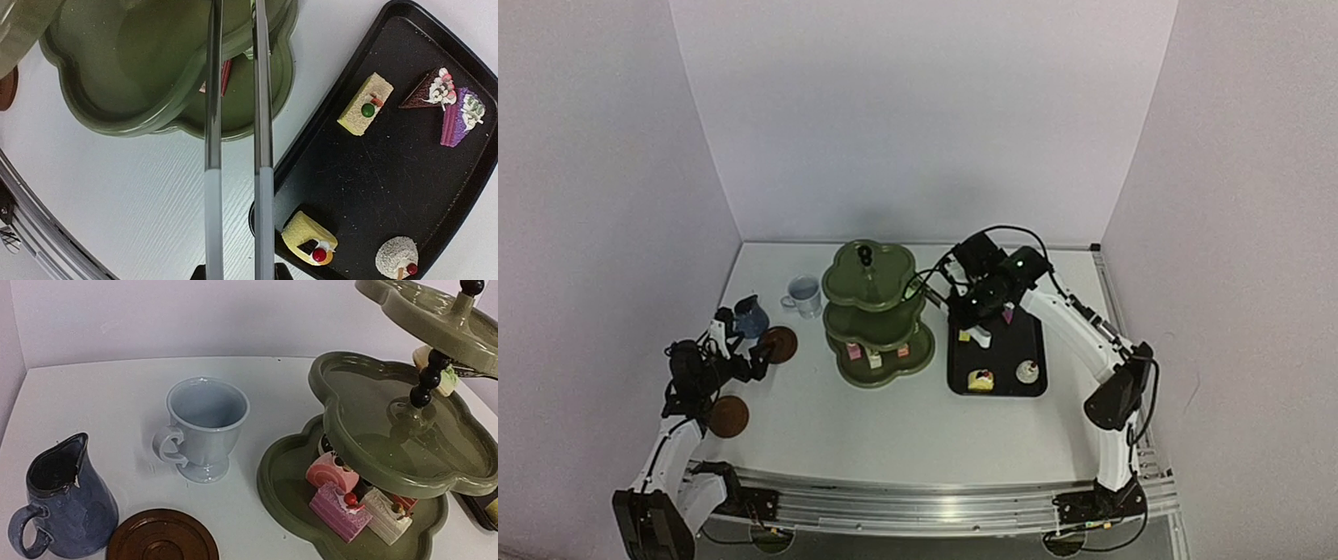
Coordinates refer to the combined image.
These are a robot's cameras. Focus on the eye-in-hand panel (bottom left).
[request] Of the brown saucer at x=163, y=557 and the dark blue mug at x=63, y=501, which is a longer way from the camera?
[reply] The brown saucer.
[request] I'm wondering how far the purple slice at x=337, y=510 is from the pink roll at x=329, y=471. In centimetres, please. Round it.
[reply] Approximately 5 centimetres.
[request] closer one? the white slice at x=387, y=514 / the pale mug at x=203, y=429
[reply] The pale mug.
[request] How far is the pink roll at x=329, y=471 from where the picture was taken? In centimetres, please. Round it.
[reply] Approximately 36 centimetres.
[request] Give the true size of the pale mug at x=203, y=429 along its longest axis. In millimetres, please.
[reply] Approximately 118 millimetres.
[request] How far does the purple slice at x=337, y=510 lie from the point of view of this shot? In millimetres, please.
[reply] Approximately 323 millimetres.
